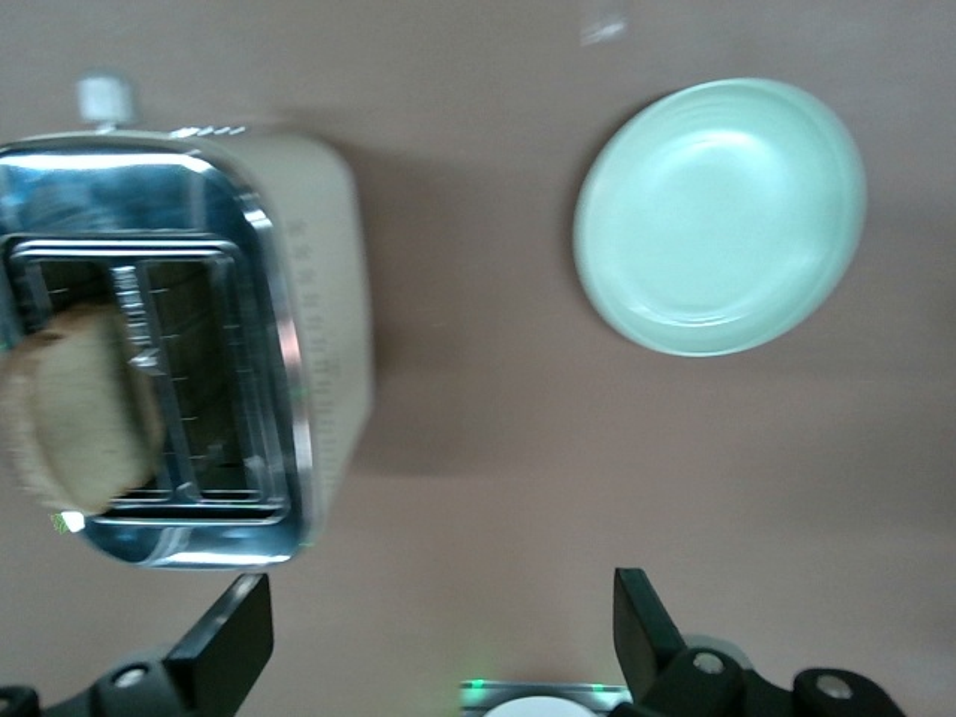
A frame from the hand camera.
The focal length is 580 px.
<question>Turning the camera which way, right or left, would fail to move the toaster toward the centre of the frame?</question>
<answer>right</answer>
<question>After flipping this image so top swaps with bottom, is the toaster on the right or left?</question>
<answer>left</answer>
